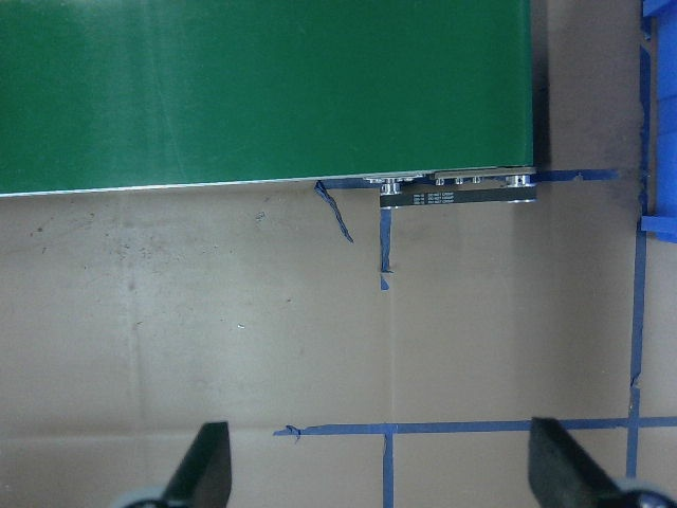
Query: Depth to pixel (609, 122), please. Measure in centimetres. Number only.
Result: 44.7
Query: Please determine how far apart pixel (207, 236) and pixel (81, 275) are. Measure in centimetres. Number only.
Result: 12.9
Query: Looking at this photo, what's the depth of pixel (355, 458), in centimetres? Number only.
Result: 48.8
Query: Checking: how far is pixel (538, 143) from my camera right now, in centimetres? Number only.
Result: 45.0
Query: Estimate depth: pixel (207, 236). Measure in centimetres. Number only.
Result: 46.6
